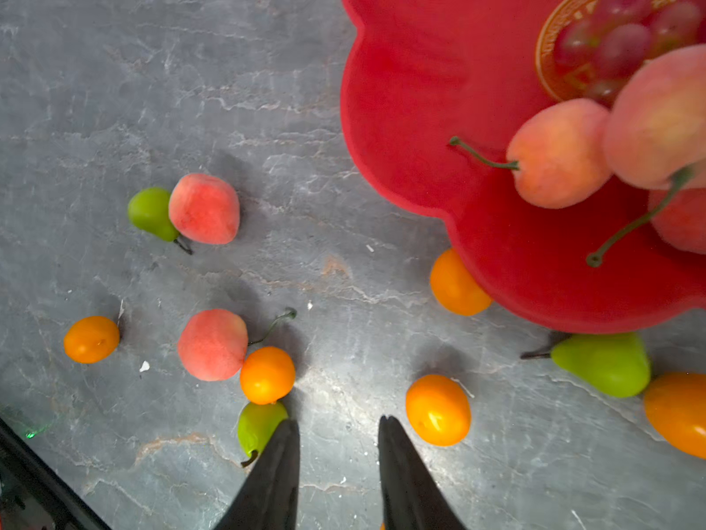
Claim one: the peach @ (203, 199) sits left of the stem @ (683, 175). Claim two: the peach @ (203, 199) sits right of the stem @ (683, 175). Which claim is false, the second claim or the first claim? the second claim
Taking x as the pixel column, increasing rightward, which object would argmin over x return: the peach @ (203, 199) or the stem @ (683, 175)? the peach
Leaving out the nearer of the peach @ (203, 199) and the stem @ (683, 175) to the camera, is the stem @ (683, 175) the one left? no
If a depth image from this camera shows near things brighter, would the stem @ (683, 175) appear darker than the peach @ (203, 199)? no
